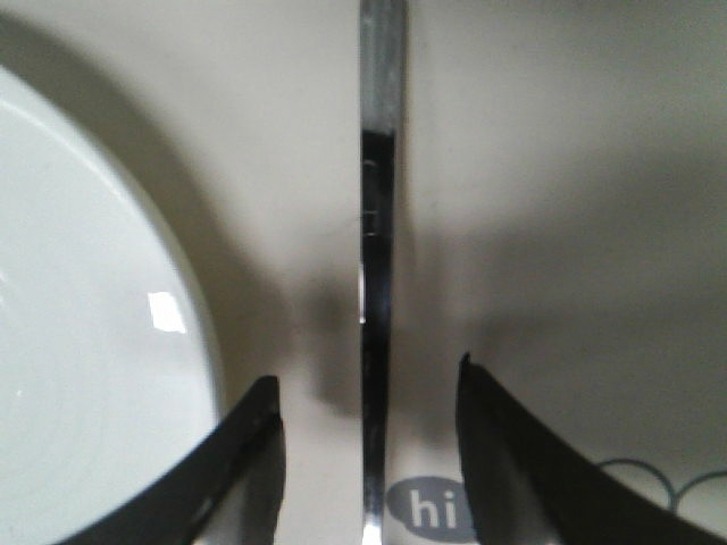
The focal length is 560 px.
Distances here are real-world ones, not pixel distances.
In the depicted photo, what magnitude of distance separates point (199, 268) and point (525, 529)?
9.7 centimetres

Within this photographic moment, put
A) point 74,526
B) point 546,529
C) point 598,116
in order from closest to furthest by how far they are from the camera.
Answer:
point 546,529 → point 598,116 → point 74,526

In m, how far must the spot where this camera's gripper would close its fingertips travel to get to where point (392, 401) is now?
0.022

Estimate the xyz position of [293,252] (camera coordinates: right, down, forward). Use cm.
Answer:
(-1.6, -0.2, 13.4)

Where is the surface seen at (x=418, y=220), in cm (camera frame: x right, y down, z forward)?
(1.3, -0.9, 12.7)

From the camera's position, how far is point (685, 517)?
0.129 meters

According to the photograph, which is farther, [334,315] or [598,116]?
[334,315]

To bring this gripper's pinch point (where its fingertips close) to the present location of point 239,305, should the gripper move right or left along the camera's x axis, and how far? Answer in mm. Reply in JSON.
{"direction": "left", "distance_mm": 33}

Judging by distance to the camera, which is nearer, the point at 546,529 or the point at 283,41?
the point at 546,529

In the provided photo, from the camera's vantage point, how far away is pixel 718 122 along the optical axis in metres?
0.111

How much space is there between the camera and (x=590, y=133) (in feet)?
0.381

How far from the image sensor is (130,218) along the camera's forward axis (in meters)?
0.124

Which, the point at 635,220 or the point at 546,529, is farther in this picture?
the point at 635,220

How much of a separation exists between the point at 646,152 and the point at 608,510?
77 mm

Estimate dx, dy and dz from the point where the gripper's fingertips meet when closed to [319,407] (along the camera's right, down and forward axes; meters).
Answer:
(-0.013, 0.006, 0.026)

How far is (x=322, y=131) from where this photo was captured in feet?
0.417

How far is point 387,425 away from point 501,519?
0.057 metres

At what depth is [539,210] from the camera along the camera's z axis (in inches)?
4.78

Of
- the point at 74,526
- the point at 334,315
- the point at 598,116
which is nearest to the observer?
the point at 598,116

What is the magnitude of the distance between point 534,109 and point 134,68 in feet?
0.298

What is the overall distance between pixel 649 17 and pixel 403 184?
0.188ft

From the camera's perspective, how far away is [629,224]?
11.8 cm

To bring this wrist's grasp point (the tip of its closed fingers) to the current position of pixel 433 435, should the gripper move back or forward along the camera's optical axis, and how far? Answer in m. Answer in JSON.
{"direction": "forward", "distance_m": 0.021}

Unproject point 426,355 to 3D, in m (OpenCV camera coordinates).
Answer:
(0.016, 0.023, 0.134)

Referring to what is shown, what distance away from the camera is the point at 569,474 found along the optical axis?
75 millimetres

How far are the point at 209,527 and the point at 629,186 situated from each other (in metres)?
0.101

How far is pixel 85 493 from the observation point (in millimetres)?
162
